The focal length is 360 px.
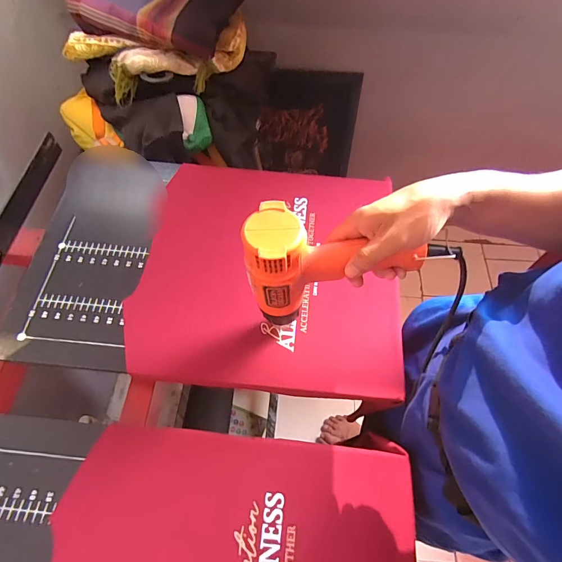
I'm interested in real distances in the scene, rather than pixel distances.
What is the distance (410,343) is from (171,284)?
398 mm

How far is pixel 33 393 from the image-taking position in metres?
0.985

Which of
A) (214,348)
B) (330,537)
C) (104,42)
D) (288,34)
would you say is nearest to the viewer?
(330,537)

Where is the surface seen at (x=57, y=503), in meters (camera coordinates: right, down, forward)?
(-0.271, 0.271, 0.432)

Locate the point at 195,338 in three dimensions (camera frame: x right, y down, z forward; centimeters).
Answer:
(-12.7, 8.6, 53.1)

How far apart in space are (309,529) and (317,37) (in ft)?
4.047

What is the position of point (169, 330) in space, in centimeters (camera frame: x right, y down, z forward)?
(-16.8, 7.5, 53.6)

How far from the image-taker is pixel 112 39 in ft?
2.329

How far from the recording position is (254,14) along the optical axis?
1.005 metres

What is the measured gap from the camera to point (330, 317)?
1.800ft

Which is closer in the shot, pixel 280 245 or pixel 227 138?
pixel 280 245

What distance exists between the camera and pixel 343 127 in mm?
1375

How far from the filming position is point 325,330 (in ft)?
1.774

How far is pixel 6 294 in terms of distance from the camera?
72.3cm

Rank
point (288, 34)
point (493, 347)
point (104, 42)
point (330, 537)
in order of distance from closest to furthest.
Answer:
1. point (493, 347)
2. point (330, 537)
3. point (104, 42)
4. point (288, 34)

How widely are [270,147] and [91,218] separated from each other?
2.924 feet

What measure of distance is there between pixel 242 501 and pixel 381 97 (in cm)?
135.8

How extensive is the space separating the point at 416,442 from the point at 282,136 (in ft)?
3.853

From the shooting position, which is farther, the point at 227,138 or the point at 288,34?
the point at 288,34

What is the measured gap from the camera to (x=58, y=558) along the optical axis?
16.08 inches

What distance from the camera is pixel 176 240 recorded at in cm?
61.3

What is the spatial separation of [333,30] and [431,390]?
106.8 centimetres

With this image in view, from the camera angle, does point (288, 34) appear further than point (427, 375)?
Yes
